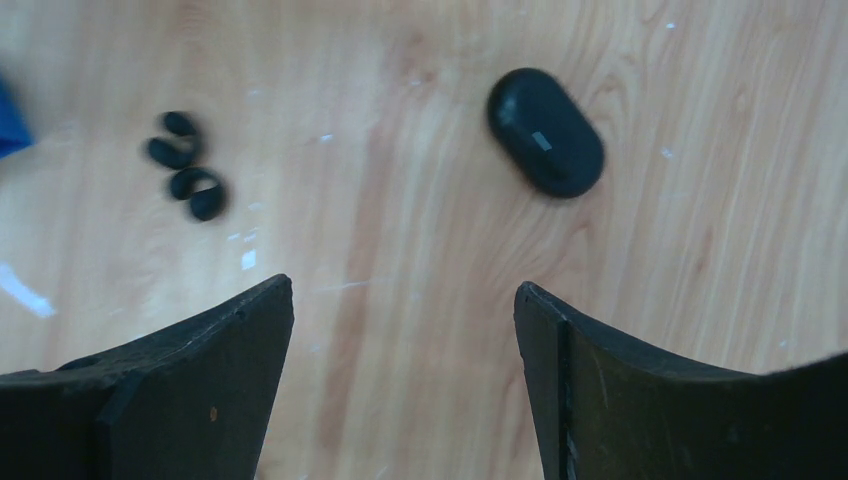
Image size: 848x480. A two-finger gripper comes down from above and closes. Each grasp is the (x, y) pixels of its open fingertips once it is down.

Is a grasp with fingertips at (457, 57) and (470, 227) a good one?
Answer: No

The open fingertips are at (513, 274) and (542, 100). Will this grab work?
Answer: No

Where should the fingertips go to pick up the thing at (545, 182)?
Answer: [[490, 176], [585, 98]]

